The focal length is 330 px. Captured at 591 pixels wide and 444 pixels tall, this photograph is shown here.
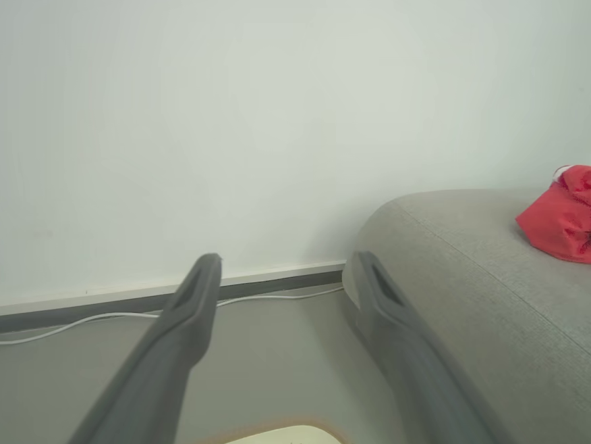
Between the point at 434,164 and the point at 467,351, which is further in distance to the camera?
the point at 434,164

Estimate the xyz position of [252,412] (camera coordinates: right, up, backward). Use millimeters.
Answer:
(-74, -333, -559)

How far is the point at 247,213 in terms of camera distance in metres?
0.69

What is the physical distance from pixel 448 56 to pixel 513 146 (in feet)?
1.31

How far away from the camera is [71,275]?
607 millimetres

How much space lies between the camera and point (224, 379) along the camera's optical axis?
605 millimetres

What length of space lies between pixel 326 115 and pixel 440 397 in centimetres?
61.9

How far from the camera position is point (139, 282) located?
0.67 meters

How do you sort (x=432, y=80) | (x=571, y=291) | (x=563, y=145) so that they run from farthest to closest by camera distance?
(x=563, y=145) > (x=432, y=80) > (x=571, y=291)

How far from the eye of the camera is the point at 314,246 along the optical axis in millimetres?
821

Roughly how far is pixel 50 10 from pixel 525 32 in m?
0.86

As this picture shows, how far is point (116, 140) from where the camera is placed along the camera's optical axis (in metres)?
0.51

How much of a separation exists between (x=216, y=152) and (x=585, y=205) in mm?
563

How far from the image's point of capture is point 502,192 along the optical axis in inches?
26.61

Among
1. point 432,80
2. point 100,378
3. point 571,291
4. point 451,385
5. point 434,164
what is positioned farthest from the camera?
point 434,164

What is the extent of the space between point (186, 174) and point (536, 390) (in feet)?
1.96

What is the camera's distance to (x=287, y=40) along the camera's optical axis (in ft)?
1.76

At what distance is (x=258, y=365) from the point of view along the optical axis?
25.45 inches

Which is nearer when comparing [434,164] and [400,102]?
[400,102]

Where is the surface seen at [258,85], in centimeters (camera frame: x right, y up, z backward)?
(-6.1, 22.6, -55.7)

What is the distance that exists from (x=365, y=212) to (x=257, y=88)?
409 millimetres

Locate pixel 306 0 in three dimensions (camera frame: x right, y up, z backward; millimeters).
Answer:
(18, 339, -514)

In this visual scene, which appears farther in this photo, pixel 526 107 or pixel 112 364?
pixel 526 107
